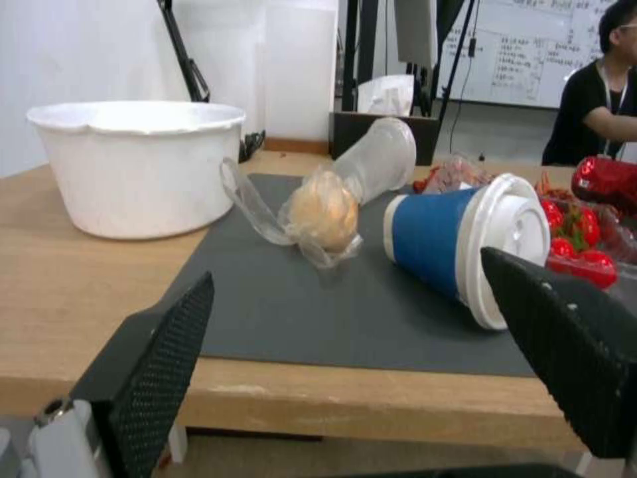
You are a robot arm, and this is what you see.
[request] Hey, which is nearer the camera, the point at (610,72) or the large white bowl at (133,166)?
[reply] the large white bowl at (133,166)
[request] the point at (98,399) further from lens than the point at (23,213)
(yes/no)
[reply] no
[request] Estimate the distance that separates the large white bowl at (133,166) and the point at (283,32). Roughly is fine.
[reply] 479 millimetres
